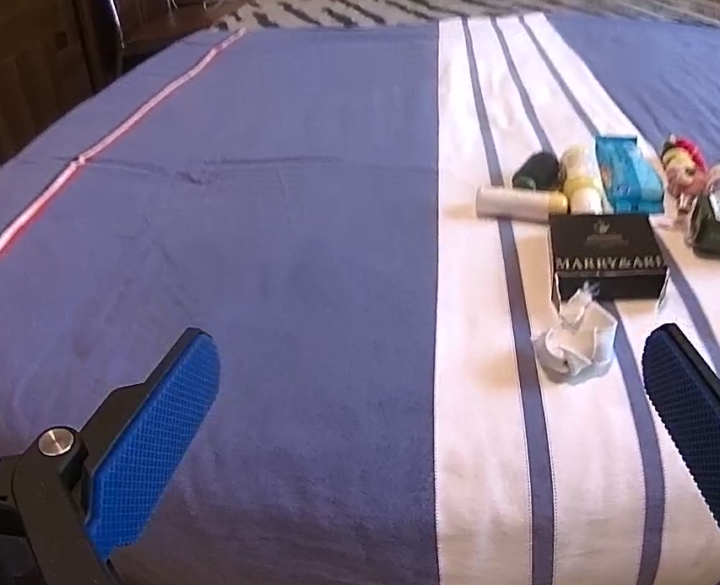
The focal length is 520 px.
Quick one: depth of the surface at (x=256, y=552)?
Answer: 23.5 cm
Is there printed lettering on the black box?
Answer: Yes, the black box has lettering printed on it.
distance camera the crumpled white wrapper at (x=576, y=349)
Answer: 25.7 cm
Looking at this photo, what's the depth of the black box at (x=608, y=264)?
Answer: 28.1 cm
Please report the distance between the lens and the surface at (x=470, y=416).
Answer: 24.6 cm
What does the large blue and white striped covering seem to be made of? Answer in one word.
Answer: Fabric
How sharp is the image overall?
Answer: Slightly soft and grainy
